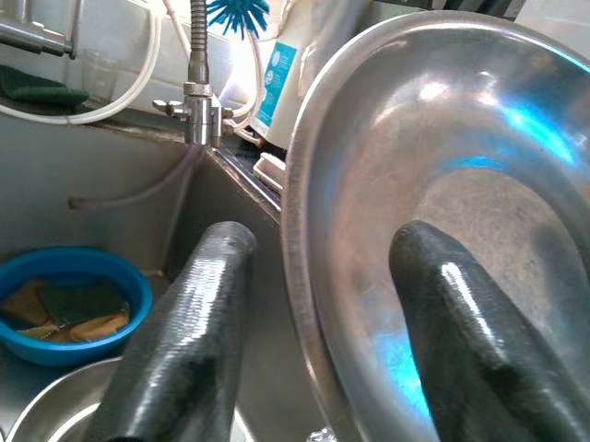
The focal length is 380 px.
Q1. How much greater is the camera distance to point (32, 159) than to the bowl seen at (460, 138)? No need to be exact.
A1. That's about 219 millimetres.

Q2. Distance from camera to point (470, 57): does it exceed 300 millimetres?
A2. No

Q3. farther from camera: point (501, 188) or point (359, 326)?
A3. Point (501, 188), it's more distant.

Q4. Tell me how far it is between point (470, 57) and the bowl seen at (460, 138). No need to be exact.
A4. That's roughly 35 millimetres.

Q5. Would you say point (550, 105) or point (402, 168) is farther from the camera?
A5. My answer is point (550, 105).

